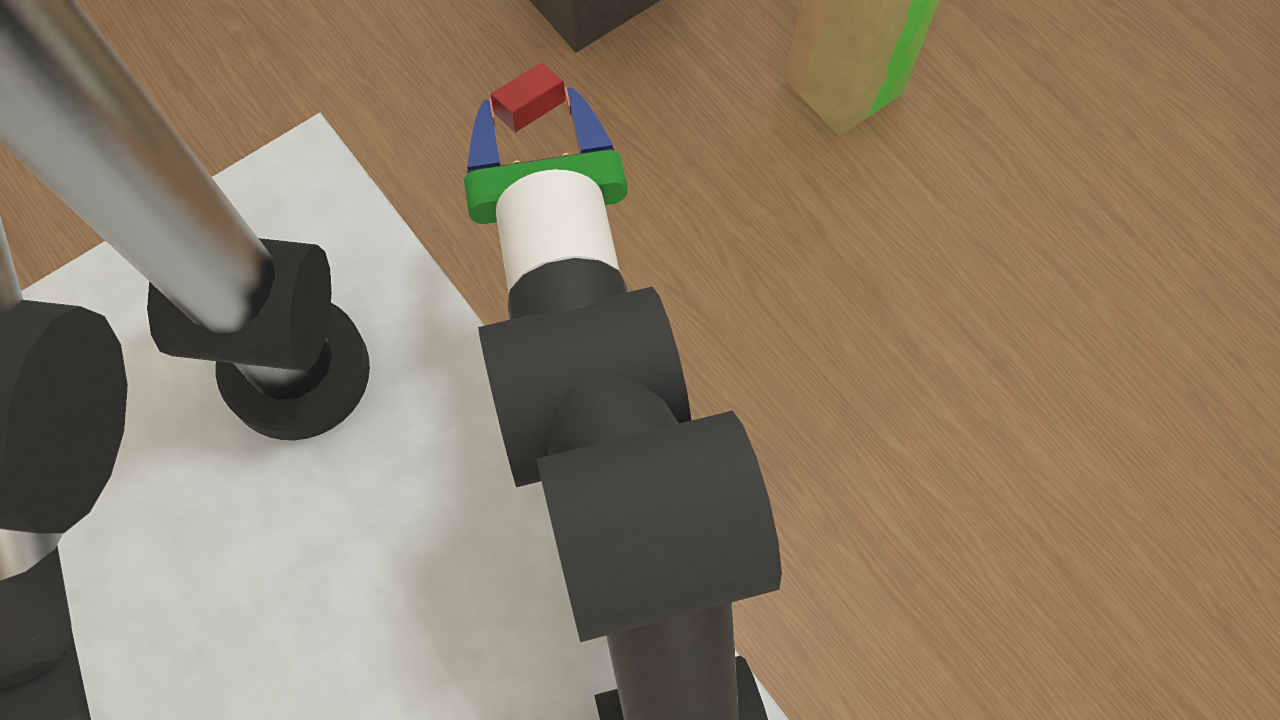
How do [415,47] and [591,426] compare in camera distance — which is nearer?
[591,426]

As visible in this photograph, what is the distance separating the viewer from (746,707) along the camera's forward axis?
0.78 m

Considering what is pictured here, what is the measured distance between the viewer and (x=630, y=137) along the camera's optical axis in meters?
2.06

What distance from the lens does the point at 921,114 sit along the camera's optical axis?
82.12 inches

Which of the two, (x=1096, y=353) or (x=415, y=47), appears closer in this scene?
(x=1096, y=353)

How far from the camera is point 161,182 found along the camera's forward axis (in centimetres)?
63.4

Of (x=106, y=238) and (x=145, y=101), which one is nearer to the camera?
(x=145, y=101)

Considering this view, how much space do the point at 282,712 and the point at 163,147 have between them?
0.48 m

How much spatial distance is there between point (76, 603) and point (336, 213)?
0.40 m

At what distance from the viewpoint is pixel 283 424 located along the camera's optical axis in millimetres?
954

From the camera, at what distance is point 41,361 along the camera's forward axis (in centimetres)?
44.8

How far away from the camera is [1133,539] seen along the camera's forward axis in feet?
5.94

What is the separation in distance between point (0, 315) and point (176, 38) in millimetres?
1867

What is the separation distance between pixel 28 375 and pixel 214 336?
0.39m

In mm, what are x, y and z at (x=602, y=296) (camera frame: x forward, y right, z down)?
(704, -23, -39)

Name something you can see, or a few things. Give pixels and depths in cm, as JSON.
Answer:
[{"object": "block", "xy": [528, 97], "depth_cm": 82.3}]

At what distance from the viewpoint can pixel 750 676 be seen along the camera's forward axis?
79.4 centimetres

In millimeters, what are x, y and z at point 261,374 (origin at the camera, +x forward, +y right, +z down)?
(906, -297, 11)
